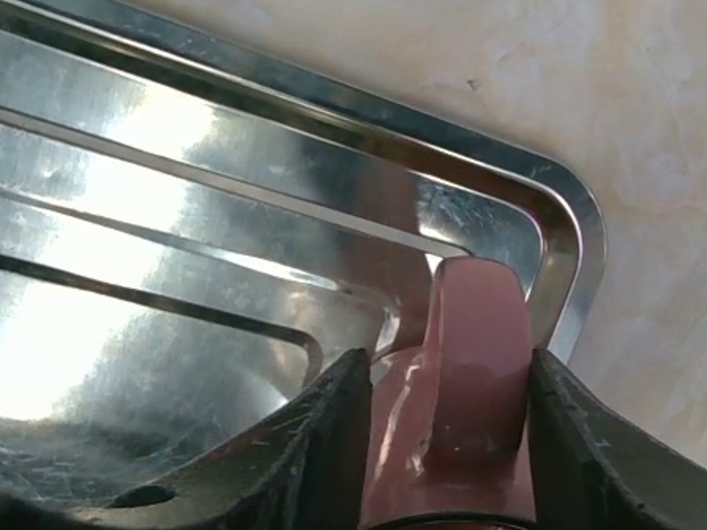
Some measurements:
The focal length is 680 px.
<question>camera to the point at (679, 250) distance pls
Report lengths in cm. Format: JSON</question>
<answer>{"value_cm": 24.7}</answer>
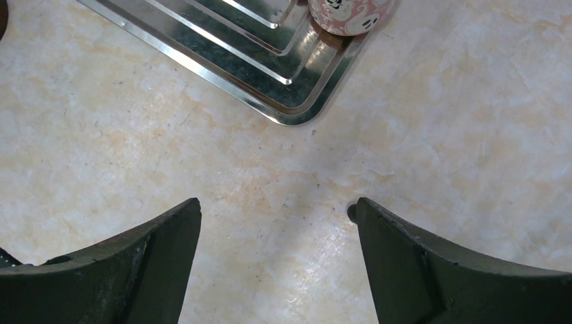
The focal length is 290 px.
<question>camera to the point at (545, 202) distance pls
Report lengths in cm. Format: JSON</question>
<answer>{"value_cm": 29.8}</answer>
